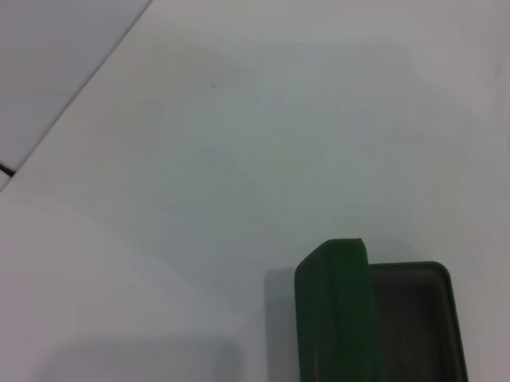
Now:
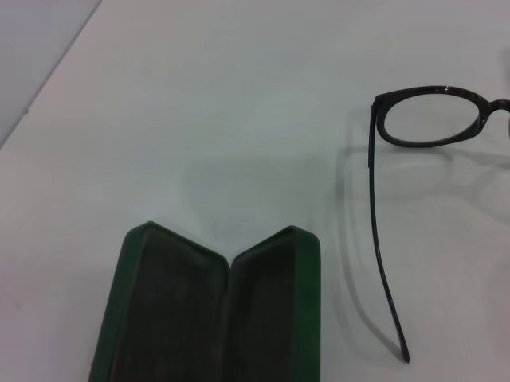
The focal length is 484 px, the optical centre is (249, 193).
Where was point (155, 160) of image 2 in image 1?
out of view
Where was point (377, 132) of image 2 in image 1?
out of view
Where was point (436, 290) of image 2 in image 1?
out of view
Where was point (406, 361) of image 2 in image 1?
out of view
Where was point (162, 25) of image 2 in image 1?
out of view
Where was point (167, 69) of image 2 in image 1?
out of view
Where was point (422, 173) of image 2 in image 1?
out of view
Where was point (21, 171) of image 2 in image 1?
out of view
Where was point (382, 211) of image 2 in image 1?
out of view
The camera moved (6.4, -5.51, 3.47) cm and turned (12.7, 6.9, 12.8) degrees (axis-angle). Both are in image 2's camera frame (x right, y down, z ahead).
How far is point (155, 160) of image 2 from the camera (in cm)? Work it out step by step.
Match in image 1: out of view, so can't triangulate
Depth by eye ~ 32.8 cm
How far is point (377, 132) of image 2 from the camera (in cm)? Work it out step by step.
Match in image 1: out of view, so can't triangulate
Depth by eye ~ 32.3 cm
